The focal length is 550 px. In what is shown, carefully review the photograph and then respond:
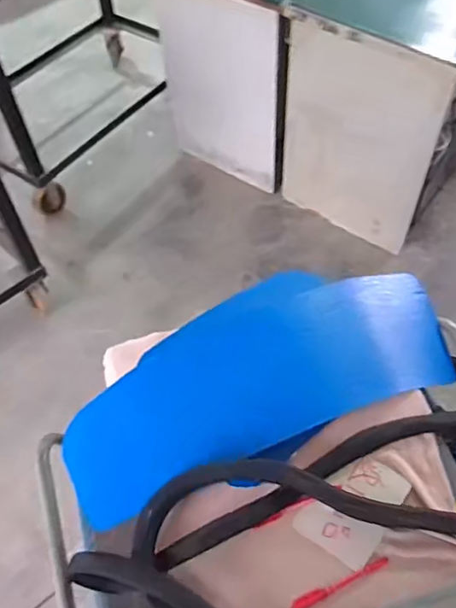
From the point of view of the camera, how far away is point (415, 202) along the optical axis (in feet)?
7.168

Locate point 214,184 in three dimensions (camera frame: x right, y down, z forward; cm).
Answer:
(-5.1, -49.4, 238.7)

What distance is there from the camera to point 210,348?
89.3cm

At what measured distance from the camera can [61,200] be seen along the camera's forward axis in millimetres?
2515

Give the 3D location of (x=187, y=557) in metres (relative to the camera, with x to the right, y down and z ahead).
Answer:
(-0.052, 0.325, 0.672)

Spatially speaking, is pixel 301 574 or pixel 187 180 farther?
pixel 187 180

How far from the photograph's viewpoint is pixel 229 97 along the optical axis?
8.510 feet

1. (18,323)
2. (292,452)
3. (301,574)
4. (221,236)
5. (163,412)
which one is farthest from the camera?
(221,236)

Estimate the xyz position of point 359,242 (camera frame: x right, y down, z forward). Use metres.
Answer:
(0.577, -0.264, 2.423)

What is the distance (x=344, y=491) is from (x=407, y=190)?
1765mm

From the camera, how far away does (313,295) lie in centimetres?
93.4

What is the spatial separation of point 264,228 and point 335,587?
2.072 meters

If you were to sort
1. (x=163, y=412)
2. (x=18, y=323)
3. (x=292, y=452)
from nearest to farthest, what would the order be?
(x=292, y=452), (x=163, y=412), (x=18, y=323)

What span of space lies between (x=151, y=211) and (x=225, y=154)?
19.79 inches

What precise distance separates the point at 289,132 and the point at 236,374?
1.789 meters

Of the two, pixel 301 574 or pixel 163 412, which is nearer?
pixel 301 574

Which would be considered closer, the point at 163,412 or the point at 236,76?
the point at 163,412

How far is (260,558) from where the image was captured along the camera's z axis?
678 millimetres

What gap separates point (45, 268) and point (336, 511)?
1643 millimetres

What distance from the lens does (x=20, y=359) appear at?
210.1cm

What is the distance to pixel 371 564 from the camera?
26.28 inches

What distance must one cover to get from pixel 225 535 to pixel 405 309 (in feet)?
1.658

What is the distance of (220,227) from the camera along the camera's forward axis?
233.7 cm
